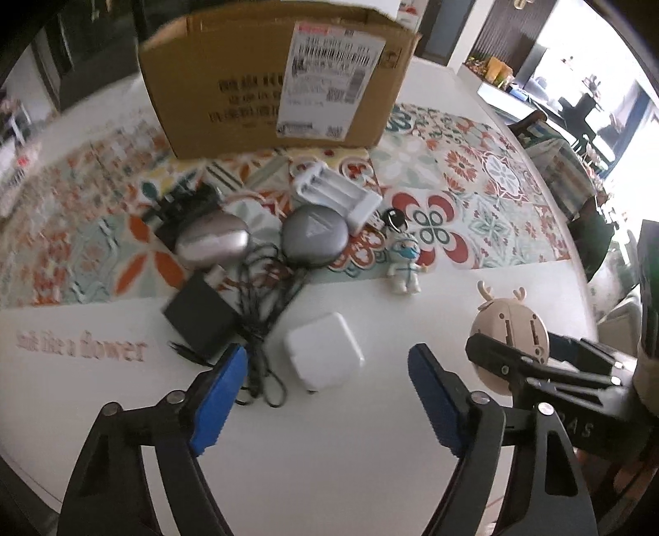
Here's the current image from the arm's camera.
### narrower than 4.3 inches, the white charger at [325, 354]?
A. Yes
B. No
A.

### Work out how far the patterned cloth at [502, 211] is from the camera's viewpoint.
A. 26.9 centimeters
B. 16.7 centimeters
A.

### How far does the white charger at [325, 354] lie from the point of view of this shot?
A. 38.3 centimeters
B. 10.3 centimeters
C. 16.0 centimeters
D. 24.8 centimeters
C.

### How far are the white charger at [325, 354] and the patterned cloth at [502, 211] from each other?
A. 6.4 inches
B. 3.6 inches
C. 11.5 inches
C.

